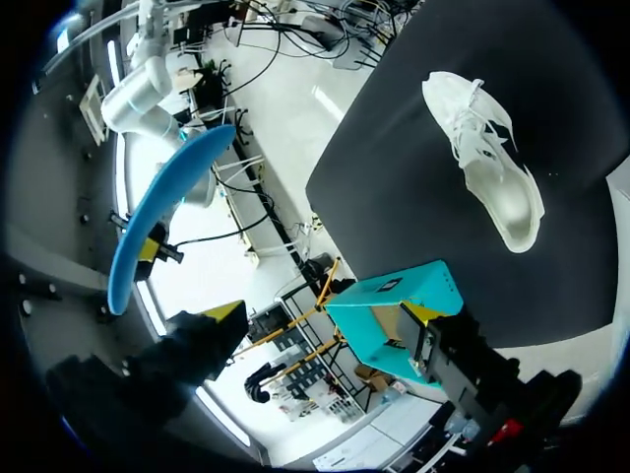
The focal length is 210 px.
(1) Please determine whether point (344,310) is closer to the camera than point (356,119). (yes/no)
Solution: No.
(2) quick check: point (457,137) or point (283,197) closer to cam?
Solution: Point (457,137).
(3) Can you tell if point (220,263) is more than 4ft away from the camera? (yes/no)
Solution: Yes.
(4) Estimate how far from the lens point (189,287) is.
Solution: 8.2ft.
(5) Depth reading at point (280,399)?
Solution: 7.9ft.
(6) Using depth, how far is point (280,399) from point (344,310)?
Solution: 9.7ft.
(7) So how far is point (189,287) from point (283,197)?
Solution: 6.3ft.
